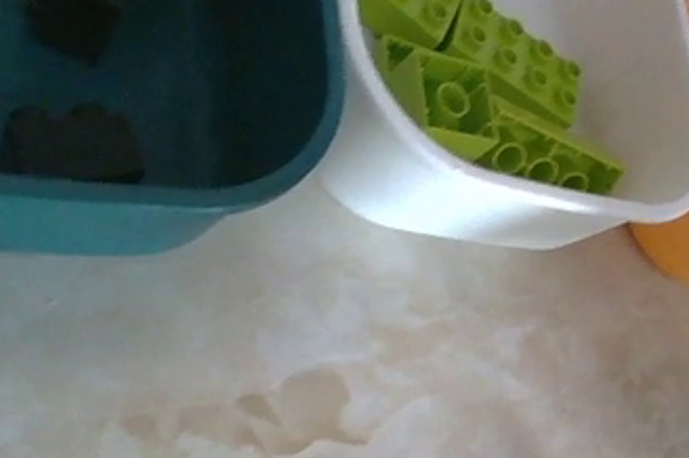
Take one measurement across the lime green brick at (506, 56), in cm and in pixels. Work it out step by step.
Physical span ≈ 6.4 cm
Edges: (456, 20), (577, 107)
Span in pixels = √((577 - 456)² + (107 - 20)²) = 149 px
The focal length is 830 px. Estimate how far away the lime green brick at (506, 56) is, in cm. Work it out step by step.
Depth = focal length · physical span / span in pixels = 830 · 6.4 / 149 = 35.7 cm
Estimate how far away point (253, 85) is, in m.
0.26
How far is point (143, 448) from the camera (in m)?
0.24
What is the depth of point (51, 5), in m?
0.24
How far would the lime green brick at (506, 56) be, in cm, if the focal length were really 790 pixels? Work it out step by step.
Depth = focal length · physical span / span in pixels = 790 · 6.4 / 149 = 33.9 cm
